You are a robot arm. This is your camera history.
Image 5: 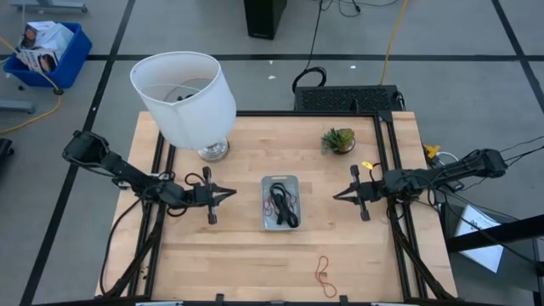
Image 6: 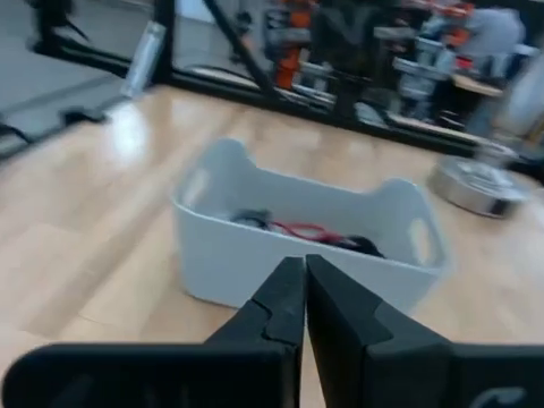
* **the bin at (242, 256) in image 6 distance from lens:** 24.3 centimetres.
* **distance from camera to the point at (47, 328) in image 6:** 23.2 centimetres.
